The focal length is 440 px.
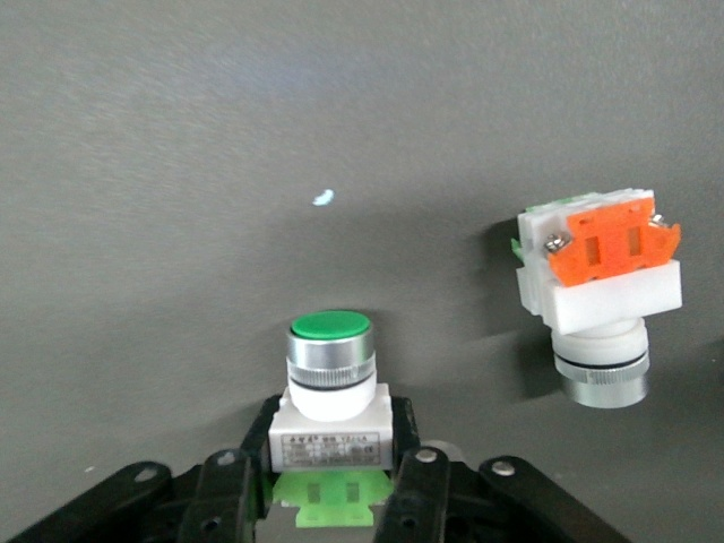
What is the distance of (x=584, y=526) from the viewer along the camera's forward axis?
0.290 feet

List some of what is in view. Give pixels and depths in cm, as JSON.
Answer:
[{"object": "green-capped button", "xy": [329, 386], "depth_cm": 13.0}]

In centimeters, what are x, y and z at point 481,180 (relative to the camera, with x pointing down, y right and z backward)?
(-3.1, 3.8, -14.2)

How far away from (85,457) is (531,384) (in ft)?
0.543

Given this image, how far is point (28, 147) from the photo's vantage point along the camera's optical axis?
0.437 ft

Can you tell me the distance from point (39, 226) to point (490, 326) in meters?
0.153

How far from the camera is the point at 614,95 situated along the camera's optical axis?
0.137m

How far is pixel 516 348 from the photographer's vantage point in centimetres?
15.6

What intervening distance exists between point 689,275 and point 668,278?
4.4cm

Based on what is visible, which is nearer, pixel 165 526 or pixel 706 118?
pixel 165 526

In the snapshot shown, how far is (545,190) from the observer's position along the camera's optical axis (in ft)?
0.471

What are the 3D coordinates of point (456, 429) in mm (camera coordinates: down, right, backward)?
(57, 34, -163)

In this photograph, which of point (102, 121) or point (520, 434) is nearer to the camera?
point (102, 121)

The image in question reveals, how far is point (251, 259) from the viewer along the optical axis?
5.69 inches

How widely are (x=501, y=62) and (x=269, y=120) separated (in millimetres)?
73

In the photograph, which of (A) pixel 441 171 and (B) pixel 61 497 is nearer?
(A) pixel 441 171

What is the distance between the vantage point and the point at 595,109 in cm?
13.8

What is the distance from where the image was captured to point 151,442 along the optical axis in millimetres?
159
